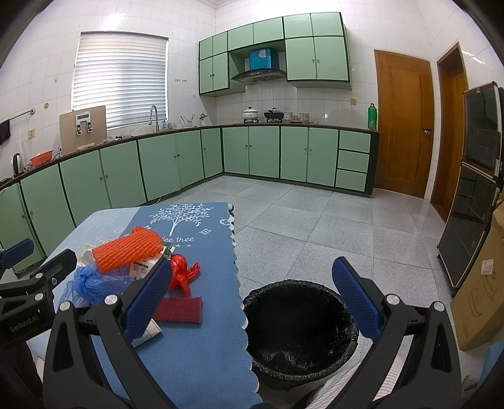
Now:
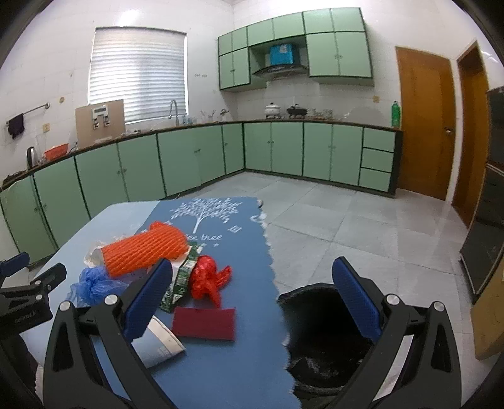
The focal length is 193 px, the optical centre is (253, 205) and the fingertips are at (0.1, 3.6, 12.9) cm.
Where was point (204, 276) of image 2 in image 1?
[176, 270]
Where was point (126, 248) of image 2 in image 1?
[113, 249]
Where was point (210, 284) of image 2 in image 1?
[180, 277]
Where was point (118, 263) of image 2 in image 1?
[106, 261]
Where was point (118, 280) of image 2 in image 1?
[107, 275]
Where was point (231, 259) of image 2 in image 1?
[200, 257]
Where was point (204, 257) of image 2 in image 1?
[176, 255]
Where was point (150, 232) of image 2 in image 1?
[132, 235]
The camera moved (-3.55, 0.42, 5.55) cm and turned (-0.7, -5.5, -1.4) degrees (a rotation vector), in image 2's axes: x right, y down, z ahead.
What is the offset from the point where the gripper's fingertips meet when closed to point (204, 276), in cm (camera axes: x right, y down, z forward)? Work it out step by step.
Match in image 1: (176, 270)
Lens distortion: too large to triangulate
Estimated depth ~ 24.4 cm
Right of the camera ~ -6.6 cm
Down from the camera ~ 9.5 cm
From the fingertips = (right, down, depth) - fingertips = (-6.6, 9.5, 24.4) - (0.1, 3.6, 12.9) = (-6.7, 5.9, 11.5) cm
Between the fingers? no
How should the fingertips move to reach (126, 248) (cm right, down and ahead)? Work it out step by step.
Match in image 1: (113, 249)
Lens distortion: too large to triangulate
Estimated depth ~ 22.2 cm
Right of the camera ~ -17.7 cm
Down from the camera ~ 6.0 cm
From the fingertips = (right, down, depth) - fingertips = (-17.7, 6.0, 22.2) - (0.1, 3.6, 12.9) = (-17.8, 2.4, 9.3) cm
Between the fingers? no
